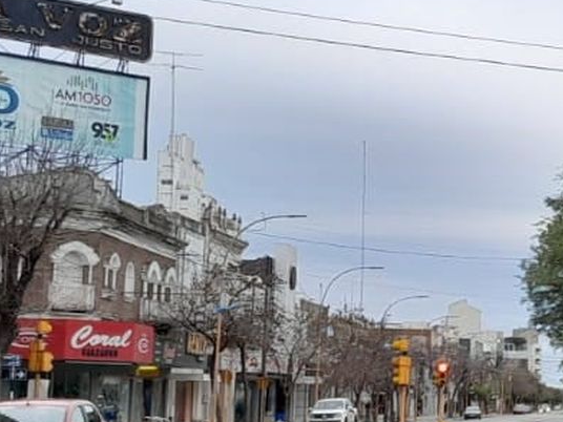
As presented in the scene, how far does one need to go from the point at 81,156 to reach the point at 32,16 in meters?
19.2

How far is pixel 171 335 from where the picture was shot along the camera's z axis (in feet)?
223

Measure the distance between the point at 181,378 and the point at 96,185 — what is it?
1920 cm

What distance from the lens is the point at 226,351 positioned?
7390 cm

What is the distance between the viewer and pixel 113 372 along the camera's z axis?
199 ft

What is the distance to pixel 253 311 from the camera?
68.6m

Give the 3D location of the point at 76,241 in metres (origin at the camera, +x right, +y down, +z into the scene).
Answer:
(-8.20, 1.25, 58.87)

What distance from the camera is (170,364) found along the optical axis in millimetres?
67253

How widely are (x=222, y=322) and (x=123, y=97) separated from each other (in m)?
10.6

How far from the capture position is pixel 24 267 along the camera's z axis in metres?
39.4

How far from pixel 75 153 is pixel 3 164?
208cm

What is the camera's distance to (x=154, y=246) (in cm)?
6693

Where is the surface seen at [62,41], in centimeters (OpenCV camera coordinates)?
(-909, -704, 6145)

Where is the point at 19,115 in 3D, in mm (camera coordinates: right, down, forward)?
(-10652, -3855, 60107)

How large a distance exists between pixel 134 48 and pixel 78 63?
2488 millimetres

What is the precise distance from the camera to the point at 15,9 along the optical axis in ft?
201

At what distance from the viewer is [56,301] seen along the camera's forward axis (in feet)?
191
